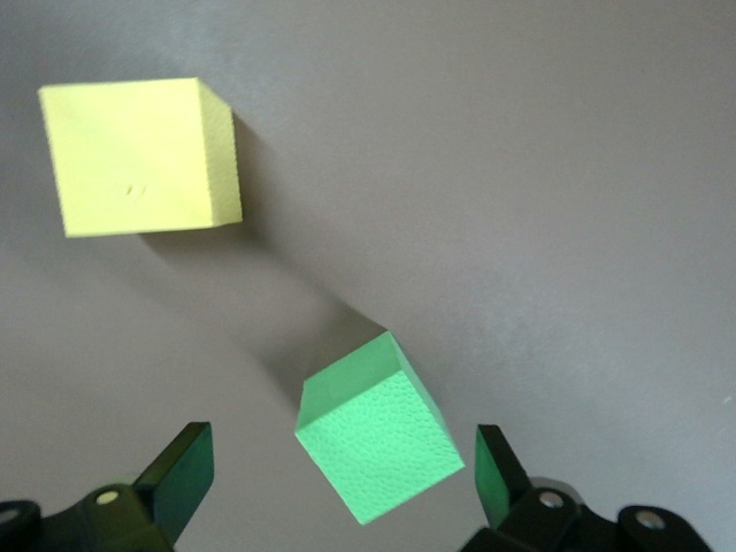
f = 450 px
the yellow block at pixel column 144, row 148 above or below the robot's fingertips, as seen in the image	above
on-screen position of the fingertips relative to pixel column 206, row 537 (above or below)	above
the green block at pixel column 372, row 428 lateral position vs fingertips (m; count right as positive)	0.010
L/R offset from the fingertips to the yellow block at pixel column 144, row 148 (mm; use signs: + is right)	-84
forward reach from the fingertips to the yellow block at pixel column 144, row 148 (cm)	2.9
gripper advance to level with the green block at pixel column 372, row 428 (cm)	4.5
